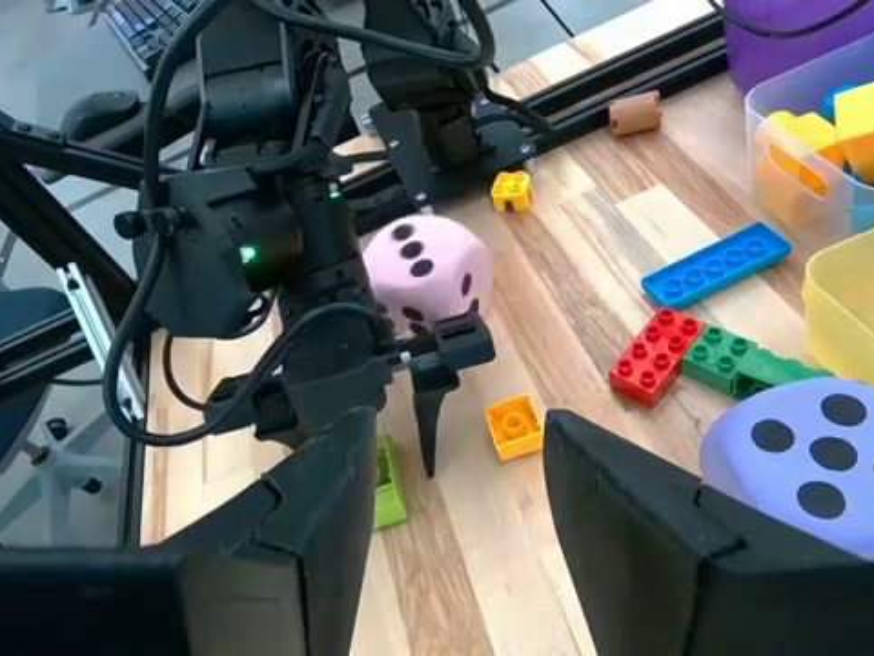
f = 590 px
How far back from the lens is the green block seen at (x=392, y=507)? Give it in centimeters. 38.2 centimeters
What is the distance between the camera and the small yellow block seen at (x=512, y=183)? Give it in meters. 0.533 meters
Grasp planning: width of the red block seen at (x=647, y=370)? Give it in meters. 0.034 meters
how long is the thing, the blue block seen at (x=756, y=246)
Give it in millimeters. 99 millimeters
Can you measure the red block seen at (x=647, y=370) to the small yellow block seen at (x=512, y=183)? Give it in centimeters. 23.1 centimeters
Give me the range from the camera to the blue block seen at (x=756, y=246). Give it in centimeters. 41.9 centimeters
